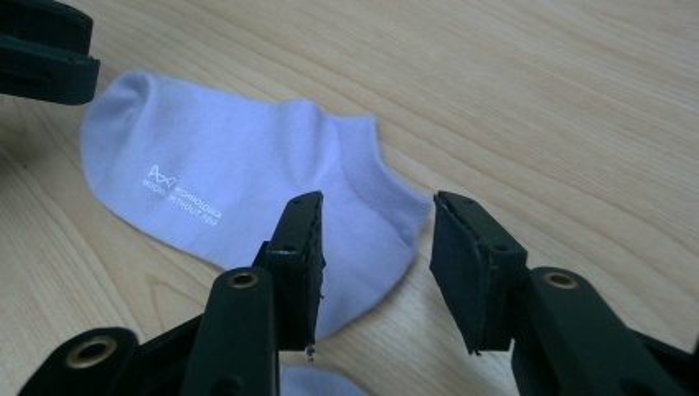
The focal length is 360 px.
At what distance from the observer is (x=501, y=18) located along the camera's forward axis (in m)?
0.187

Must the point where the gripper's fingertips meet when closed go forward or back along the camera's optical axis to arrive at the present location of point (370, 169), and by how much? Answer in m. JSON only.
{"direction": "forward", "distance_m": 0.031}

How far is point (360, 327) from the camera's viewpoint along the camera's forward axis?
12.6cm

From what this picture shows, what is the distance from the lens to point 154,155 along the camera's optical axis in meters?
0.169

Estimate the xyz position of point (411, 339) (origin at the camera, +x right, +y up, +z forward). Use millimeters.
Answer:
(21, -48, 121)

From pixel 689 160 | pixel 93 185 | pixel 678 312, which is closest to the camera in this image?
pixel 678 312

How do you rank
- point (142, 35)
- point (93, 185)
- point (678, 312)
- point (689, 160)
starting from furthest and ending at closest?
point (142, 35) → point (93, 185) → point (689, 160) → point (678, 312)

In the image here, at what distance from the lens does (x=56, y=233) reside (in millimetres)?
167

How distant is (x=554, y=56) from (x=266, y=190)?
0.488ft

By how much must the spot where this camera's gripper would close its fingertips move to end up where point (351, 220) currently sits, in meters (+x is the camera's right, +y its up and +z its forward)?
(-0.008, -0.002, 0.025)

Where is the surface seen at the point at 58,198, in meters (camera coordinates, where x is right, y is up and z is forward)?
(-0.145, -0.001, 0.178)

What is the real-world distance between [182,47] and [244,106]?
77 millimetres

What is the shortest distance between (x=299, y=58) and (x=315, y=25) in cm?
2.8

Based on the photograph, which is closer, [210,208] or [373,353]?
[373,353]

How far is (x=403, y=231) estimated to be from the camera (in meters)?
0.131

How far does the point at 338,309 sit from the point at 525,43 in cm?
15.6

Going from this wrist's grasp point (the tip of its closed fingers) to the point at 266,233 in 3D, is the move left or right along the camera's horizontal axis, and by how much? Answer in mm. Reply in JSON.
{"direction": "left", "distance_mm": 41}

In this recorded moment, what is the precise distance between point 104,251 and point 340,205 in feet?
0.356

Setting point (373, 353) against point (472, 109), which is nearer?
point (373, 353)

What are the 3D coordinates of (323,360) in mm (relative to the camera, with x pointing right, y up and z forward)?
(-9, -56, 123)

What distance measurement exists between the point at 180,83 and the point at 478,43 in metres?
0.159

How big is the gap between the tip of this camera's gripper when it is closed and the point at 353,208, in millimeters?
29

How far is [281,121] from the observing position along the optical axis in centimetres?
16.7

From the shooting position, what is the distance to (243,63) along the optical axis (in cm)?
20.3

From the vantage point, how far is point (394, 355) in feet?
0.393

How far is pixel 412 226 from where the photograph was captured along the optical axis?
0.425 ft

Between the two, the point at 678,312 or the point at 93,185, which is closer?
the point at 678,312
